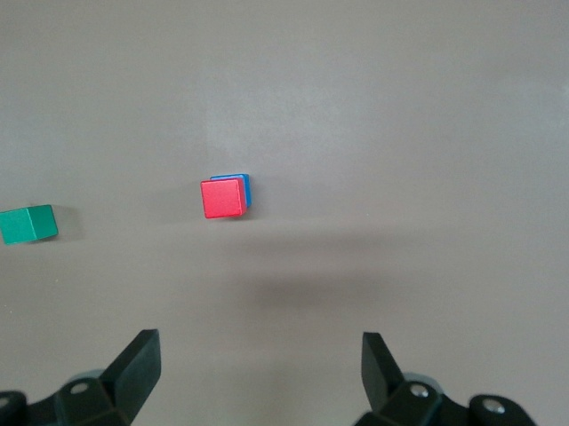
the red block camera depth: 44 cm.
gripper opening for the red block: 5 cm.
